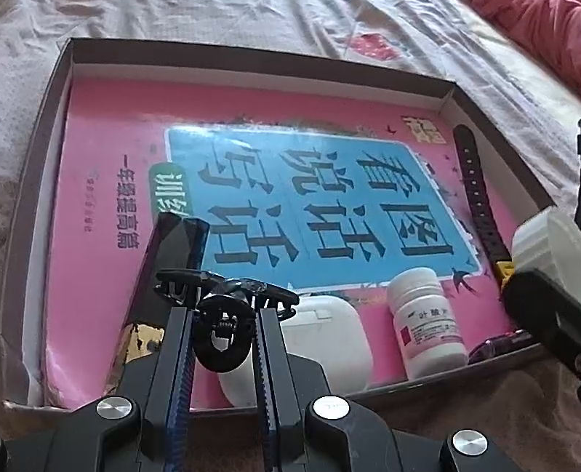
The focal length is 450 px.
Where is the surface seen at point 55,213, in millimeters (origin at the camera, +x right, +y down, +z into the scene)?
(-106, -9, 184)

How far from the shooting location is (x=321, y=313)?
169mm

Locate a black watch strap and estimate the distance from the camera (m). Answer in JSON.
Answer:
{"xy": [478, 193], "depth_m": 0.282}

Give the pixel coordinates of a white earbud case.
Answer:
(326,350)

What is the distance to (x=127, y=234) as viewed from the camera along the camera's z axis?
7.51 inches

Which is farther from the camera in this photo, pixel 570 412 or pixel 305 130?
pixel 305 130

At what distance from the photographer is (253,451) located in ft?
0.495

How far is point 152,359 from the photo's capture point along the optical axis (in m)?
0.092

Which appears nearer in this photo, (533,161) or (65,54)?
(65,54)

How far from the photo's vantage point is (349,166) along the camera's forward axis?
0.271 m

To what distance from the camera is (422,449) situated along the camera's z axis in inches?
2.94

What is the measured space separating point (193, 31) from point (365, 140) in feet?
0.588

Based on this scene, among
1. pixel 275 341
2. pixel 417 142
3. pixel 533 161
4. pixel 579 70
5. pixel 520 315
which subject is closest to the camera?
pixel 275 341

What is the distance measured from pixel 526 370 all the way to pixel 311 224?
14.4 centimetres

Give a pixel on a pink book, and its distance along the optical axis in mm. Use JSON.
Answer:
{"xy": [118, 121], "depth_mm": 237}

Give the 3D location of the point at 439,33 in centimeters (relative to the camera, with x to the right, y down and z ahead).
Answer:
(21.0, -26.6, 54.1)

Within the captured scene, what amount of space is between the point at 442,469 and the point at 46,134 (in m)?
0.206

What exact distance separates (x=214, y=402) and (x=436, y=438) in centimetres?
10.0

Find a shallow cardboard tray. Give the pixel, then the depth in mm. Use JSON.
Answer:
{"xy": [235, 54], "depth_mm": 279}

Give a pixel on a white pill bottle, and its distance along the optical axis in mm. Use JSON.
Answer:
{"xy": [425, 321], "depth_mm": 177}

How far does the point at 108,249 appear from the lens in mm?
183

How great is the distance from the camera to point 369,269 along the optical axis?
0.220m
